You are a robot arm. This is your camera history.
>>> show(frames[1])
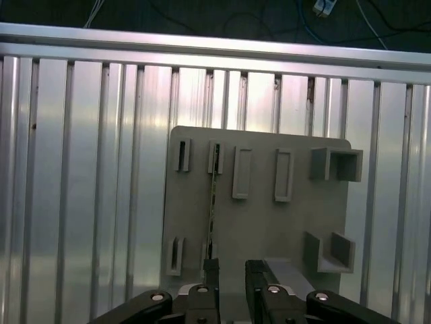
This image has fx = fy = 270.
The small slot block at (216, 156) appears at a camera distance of 11 in.
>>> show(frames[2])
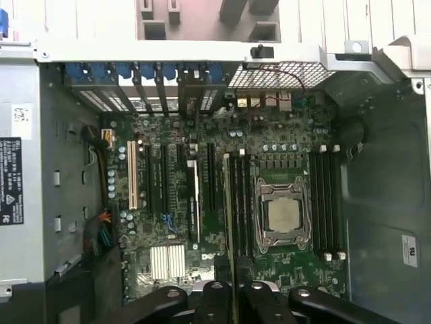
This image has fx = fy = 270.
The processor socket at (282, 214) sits 14 in from the camera.
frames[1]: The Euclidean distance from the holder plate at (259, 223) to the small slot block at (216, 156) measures 4 in.
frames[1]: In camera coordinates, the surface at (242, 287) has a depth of 12 in.
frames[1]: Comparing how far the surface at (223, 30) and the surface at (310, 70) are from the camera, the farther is the surface at (223, 30).
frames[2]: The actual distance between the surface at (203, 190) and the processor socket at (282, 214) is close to 4 in.
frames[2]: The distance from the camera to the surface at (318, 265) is 15 in.
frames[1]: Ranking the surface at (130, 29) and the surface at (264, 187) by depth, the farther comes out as the surface at (130, 29).
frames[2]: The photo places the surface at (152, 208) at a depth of 14 in.
